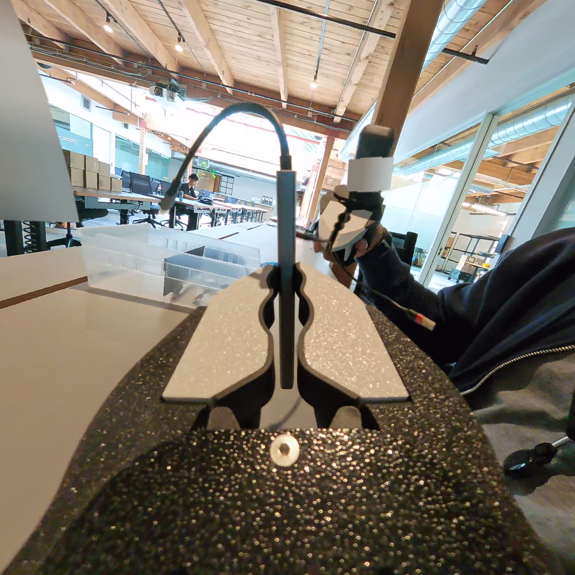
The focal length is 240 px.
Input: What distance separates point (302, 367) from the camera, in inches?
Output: Around 2.8 inches.
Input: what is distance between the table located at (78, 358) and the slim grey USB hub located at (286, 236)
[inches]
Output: That's roughly 11.8 inches.
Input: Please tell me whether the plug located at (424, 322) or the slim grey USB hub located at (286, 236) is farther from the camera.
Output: The plug is deeper.
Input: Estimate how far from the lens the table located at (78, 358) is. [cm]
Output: 27.0 centimetres from the camera.
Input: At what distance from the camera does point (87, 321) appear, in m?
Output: 0.338 metres or so.
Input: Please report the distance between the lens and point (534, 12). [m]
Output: Close to 2.167 metres.
